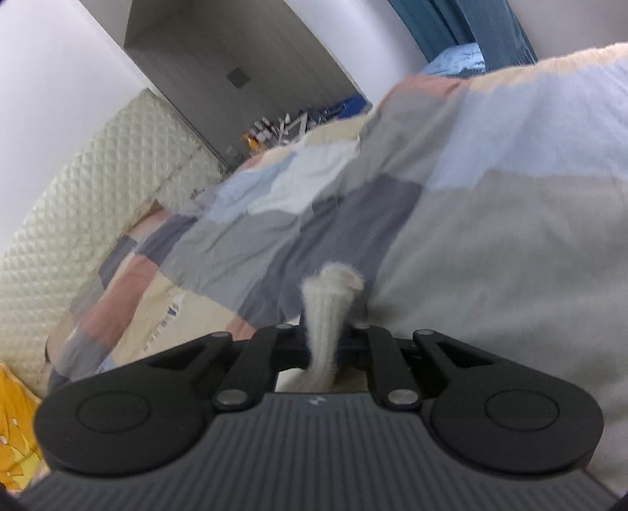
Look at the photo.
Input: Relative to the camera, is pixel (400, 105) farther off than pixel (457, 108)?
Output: Yes
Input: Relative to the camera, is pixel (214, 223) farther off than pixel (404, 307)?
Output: Yes
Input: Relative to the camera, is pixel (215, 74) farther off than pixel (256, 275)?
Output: Yes
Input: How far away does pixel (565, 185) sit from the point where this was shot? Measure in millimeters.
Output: 128 mm
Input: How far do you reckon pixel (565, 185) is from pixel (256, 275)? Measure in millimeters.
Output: 303 mm
